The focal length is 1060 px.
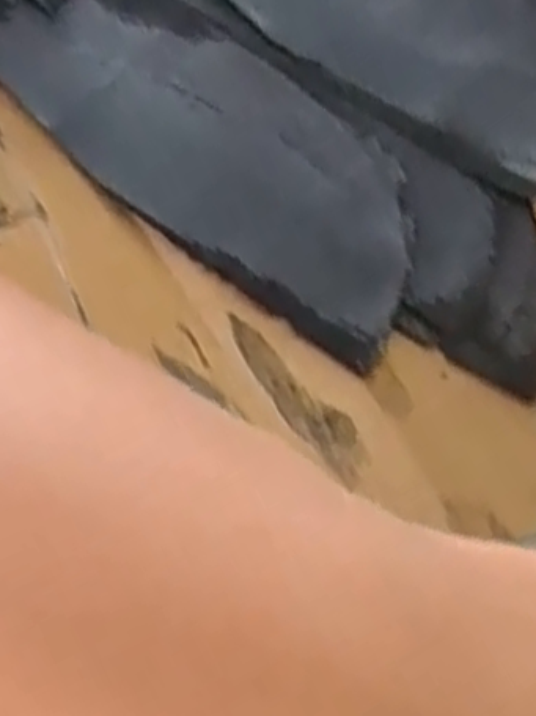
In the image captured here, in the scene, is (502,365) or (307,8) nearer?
(502,365)

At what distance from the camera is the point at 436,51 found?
25.5 centimetres

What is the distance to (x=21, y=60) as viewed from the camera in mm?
271

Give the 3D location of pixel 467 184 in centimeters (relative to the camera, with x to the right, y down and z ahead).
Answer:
(4.5, -3.8, 23.8)

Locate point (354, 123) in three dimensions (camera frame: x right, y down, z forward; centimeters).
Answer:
(2.0, -5.3, 24.9)

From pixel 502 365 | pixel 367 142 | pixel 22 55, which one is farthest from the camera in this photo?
pixel 22 55

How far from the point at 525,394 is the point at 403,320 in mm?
30

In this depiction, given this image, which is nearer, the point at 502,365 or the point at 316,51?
the point at 502,365

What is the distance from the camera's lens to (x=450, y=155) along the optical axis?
24.1 centimetres

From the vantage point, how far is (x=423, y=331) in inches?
8.76

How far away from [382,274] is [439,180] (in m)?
0.03

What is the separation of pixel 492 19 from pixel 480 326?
0.08 metres

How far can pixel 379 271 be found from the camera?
22.8cm

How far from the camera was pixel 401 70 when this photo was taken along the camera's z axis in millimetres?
253

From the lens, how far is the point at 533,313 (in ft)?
0.73

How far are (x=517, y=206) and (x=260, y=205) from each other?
0.187 ft

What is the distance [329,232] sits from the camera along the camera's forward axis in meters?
0.23

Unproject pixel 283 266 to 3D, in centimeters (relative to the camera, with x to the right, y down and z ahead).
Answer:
(0.4, -1.9, 23.3)

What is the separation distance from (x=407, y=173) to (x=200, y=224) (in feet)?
0.16

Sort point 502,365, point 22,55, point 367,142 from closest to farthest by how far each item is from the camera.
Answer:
1. point 502,365
2. point 367,142
3. point 22,55

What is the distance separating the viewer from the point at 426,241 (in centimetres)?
23.2

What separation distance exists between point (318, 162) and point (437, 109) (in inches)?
1.19

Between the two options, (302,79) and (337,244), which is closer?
(337,244)
